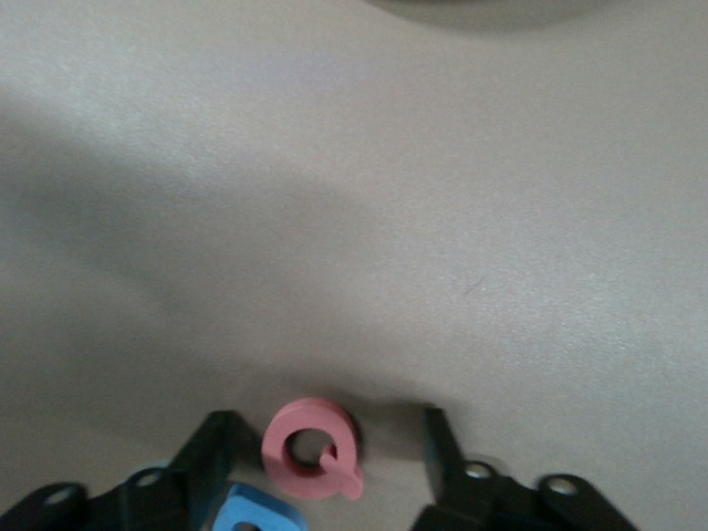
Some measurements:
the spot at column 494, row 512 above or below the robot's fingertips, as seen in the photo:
below
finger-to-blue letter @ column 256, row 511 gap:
4 cm
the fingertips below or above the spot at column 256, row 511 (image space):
above
